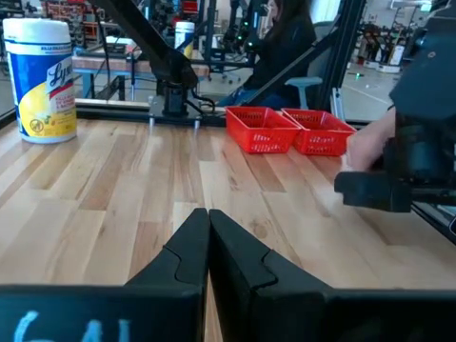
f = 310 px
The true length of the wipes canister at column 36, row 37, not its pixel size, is 21.0 cm.
